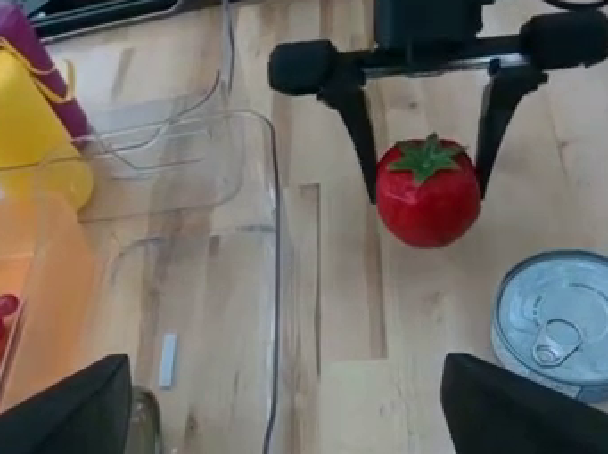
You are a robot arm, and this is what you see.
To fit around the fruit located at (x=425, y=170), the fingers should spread 5.9 centimeters.
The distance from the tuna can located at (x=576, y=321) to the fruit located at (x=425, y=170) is 12.0 centimeters.
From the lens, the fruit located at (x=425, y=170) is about 34.2 centimeters away.
